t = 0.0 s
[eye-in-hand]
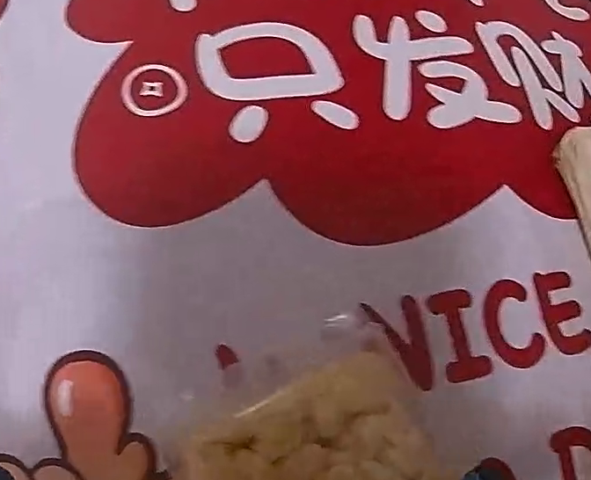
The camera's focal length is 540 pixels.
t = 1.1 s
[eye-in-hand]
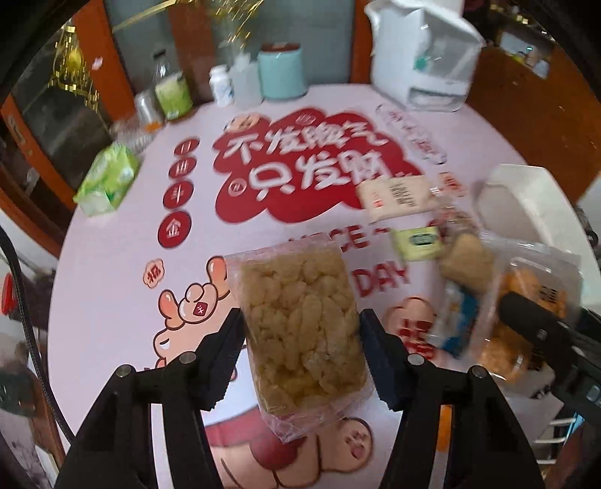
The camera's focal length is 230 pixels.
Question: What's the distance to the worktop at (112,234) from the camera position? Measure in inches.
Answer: 11.3

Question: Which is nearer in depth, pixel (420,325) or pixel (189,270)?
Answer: pixel (420,325)

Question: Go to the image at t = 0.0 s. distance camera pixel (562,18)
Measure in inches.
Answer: 11.0

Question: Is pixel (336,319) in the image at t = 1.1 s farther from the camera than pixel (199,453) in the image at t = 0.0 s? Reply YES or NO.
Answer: NO.

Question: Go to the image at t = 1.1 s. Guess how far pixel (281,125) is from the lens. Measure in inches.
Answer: 15.2

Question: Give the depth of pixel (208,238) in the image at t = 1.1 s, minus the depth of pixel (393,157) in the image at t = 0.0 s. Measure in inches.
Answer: 2.7

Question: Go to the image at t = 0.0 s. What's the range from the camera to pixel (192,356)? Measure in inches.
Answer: 6.2

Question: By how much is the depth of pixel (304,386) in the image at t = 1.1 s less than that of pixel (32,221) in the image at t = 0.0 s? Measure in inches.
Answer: 3.4

